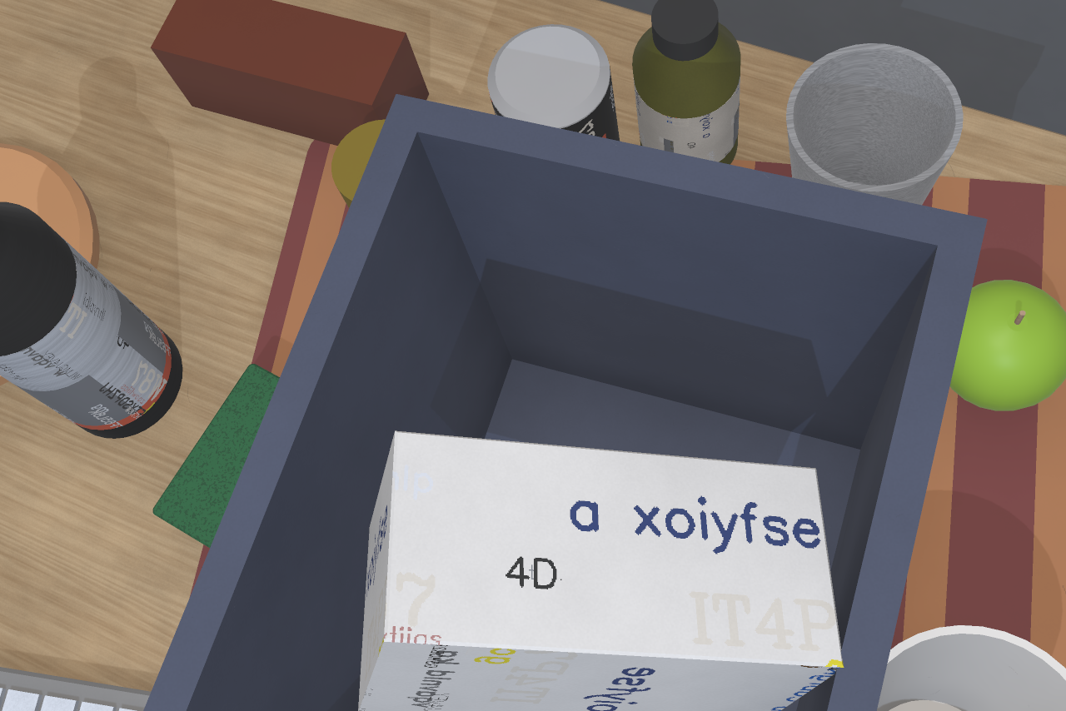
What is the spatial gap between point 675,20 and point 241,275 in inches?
10.63

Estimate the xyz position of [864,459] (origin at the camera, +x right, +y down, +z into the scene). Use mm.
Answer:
(137, 43, 514)

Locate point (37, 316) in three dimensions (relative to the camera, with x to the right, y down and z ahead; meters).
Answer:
(-0.209, -0.016, 0.523)

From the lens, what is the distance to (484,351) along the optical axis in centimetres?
57.1

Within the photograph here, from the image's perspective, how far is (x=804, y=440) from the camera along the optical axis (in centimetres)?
58.8

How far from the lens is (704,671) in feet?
1.125

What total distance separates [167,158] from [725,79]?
0.323 metres

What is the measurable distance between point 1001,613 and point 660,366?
18.6 cm

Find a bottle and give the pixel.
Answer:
(688,82)

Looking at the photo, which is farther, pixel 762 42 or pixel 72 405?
pixel 762 42

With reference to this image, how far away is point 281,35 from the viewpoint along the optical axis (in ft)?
2.128

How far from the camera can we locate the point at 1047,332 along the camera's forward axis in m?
0.539

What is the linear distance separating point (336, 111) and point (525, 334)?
0.548ft

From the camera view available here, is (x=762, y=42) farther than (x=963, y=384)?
Yes

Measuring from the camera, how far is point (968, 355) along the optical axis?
547 mm

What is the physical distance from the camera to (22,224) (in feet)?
1.700

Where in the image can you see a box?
(592, 581)

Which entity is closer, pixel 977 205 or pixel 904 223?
pixel 904 223

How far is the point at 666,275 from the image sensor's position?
0.468 m
